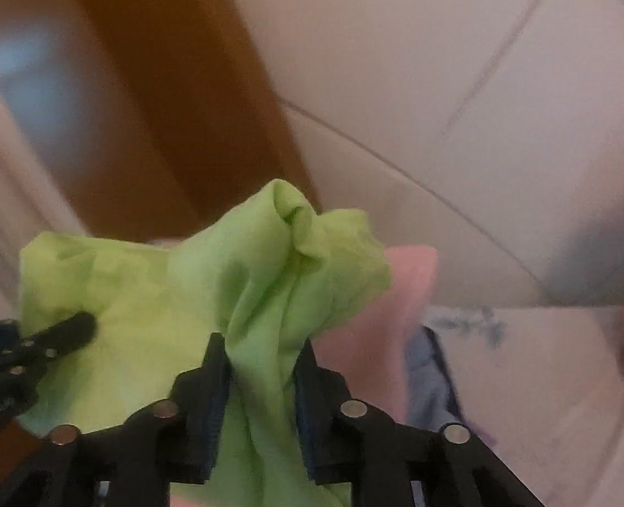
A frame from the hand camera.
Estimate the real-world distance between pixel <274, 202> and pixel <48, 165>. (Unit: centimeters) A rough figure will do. 57
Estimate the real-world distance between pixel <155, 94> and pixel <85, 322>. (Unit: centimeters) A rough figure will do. 34
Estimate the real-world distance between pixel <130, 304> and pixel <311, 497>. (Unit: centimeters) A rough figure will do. 12
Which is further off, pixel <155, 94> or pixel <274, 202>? pixel <155, 94>
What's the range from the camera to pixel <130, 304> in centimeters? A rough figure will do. 15
